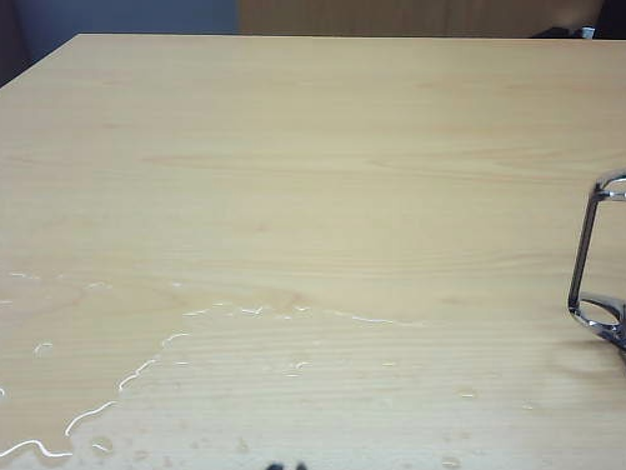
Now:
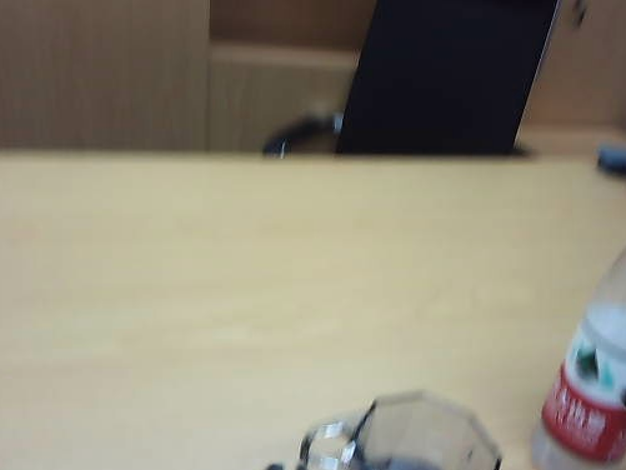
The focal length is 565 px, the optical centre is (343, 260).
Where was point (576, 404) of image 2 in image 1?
out of view
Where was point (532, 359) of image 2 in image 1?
out of view
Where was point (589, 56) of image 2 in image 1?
out of view
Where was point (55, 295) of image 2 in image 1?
[310, 123]
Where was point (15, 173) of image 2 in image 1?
[276, 41]
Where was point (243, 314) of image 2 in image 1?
[491, 151]
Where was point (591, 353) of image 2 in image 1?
out of view
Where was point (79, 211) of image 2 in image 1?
[330, 69]
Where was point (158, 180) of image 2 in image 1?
[402, 49]
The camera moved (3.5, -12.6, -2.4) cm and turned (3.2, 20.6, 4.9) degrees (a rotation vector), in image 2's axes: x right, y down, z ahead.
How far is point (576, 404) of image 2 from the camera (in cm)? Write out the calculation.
In image 1: out of view, so can't triangulate
Depth ≈ 40.6 cm
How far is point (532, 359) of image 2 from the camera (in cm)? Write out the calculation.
In image 1: out of view, so can't triangulate
Depth ≈ 56.6 cm
